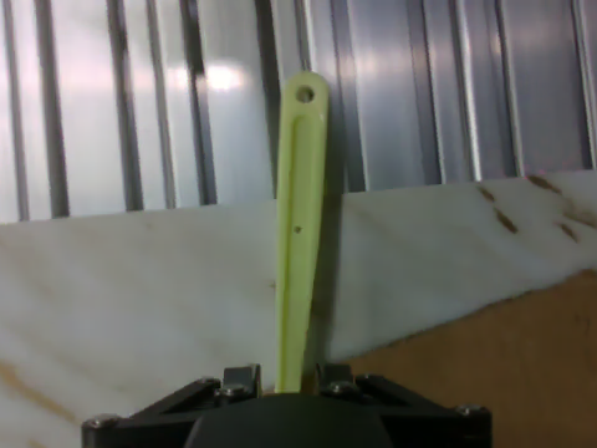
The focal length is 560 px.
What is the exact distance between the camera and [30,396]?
0.309m

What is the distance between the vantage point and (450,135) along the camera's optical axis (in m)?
0.305

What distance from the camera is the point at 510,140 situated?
0.998ft

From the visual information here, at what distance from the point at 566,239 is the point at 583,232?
0.010m

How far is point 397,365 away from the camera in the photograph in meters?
0.300

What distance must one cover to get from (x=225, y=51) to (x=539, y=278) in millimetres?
209

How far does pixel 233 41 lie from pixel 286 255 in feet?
0.404

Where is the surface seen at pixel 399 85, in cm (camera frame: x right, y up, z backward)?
(5.5, 7.6, -30.6)

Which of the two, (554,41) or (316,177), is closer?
(316,177)

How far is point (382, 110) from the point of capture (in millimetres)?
306

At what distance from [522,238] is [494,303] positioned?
38mm

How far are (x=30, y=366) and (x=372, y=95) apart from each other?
0.782 feet

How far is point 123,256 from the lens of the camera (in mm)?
309

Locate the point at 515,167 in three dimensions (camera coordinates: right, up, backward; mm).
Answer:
(117, 31, -304)

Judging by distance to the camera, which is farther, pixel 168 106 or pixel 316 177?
pixel 168 106

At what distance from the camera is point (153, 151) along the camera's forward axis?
1.016 ft

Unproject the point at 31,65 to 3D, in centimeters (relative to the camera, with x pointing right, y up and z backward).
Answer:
(-14.8, 8.8, -31.2)

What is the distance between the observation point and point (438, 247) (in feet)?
0.997

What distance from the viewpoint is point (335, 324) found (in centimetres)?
30.4

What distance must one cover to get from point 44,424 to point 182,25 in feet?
0.758

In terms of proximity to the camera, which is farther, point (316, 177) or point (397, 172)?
point (397, 172)
